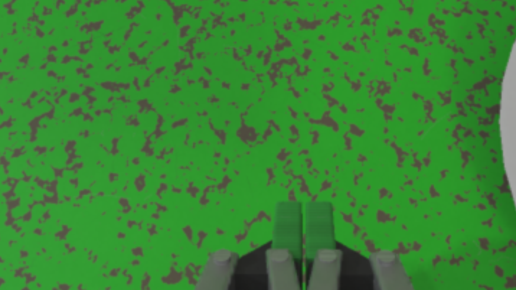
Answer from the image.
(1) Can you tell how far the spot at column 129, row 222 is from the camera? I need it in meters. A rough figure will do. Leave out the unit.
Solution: 0.21
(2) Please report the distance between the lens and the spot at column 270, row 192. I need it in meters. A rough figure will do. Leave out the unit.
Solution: 0.21
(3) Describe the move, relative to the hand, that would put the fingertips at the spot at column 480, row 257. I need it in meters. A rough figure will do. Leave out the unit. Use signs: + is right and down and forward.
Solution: [0.07, 0.03, 0.02]
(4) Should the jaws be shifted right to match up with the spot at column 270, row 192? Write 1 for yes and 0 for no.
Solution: 0
